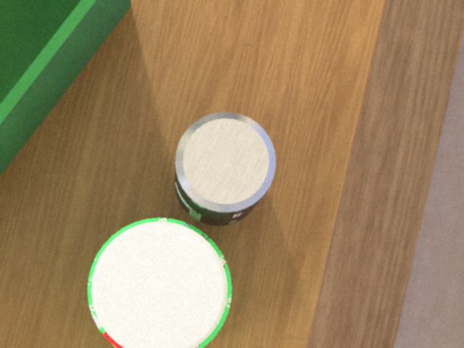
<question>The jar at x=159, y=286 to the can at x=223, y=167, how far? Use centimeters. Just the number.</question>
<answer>7.0</answer>
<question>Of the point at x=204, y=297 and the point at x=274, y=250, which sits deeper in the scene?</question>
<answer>point at x=274, y=250</answer>
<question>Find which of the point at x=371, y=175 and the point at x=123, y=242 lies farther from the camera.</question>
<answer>point at x=371, y=175</answer>
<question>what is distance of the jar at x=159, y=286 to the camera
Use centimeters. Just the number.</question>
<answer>80.3</answer>
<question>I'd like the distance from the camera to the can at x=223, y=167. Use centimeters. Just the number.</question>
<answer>81.1</answer>
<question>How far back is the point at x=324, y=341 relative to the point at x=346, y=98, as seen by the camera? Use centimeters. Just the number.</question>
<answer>91.6</answer>
